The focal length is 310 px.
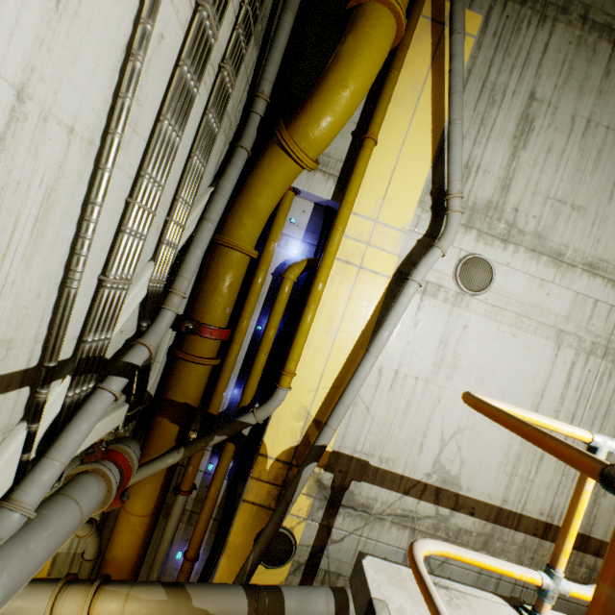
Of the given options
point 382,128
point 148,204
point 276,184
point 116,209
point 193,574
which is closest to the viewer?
point 116,209

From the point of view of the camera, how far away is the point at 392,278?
600cm

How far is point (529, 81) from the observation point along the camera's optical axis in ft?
20.0

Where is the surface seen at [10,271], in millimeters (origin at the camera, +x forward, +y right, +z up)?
(2199, -2127, 258)

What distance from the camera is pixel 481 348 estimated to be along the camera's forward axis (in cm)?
612

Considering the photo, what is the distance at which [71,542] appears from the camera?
5.77m

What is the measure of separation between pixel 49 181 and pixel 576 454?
3.41 m

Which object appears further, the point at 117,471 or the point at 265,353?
the point at 265,353

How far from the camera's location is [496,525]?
619 centimetres

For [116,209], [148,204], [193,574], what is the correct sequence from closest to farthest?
1. [116,209]
2. [148,204]
3. [193,574]

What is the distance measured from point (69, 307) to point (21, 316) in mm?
334

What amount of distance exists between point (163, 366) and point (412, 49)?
774 centimetres

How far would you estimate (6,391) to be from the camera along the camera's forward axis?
2.53m

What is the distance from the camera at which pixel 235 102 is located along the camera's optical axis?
5094 millimetres

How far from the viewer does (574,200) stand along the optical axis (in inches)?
243

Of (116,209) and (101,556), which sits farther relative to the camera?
(101,556)

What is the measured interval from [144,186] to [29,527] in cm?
345

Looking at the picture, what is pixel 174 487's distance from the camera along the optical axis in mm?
5891

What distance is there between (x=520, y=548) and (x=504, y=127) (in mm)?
8437

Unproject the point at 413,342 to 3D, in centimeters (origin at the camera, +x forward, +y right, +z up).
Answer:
(605, 209, -69)

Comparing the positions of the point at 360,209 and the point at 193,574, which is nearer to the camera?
the point at 360,209

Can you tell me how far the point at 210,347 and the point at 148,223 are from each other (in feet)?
9.13

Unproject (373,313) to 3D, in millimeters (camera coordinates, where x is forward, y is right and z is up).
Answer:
(5996, 1284, -122)
